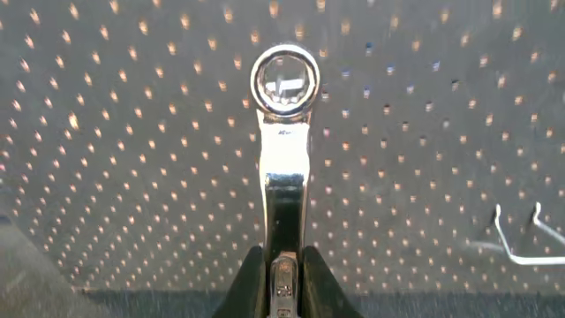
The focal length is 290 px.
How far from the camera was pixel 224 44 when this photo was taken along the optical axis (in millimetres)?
170

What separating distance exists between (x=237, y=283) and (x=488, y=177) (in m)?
0.211

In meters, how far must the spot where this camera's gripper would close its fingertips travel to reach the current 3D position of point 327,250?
0.183

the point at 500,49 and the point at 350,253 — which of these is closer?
the point at 500,49

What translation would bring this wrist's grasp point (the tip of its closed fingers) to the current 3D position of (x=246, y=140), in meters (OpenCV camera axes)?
(-0.022, -0.049, 0.110)

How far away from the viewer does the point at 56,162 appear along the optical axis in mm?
234

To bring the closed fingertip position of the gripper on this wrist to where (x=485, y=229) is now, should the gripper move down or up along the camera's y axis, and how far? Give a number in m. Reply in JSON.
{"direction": "down", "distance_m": 0.022}

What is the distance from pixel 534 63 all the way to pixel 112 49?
0.820 ft

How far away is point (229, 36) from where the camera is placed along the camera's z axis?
167mm

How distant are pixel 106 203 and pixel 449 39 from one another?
289mm

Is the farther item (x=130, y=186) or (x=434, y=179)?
(x=130, y=186)

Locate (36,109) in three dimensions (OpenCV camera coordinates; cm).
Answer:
(-17.5, -3.6, 20.7)

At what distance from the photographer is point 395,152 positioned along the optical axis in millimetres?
201

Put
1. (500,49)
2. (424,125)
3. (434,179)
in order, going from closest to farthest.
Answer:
(500,49) < (424,125) < (434,179)

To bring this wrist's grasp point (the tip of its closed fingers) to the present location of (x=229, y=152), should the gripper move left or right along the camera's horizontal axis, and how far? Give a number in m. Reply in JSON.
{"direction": "left", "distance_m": 0.035}

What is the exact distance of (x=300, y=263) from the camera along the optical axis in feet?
0.276

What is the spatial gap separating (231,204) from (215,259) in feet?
0.264

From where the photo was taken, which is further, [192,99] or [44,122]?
[44,122]

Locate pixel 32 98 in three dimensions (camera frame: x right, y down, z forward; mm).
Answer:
(-174, -44, 202)

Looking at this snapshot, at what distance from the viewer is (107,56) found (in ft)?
0.592

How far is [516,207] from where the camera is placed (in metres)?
0.218

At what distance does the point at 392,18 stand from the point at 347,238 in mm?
179

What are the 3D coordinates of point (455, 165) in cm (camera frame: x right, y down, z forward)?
(12.7, 0.4, 20.3)

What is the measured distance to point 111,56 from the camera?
0.590 feet

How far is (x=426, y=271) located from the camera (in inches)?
10.68

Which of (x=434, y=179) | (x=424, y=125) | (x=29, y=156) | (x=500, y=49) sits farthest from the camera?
(x=29, y=156)

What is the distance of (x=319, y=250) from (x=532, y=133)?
0.599 ft
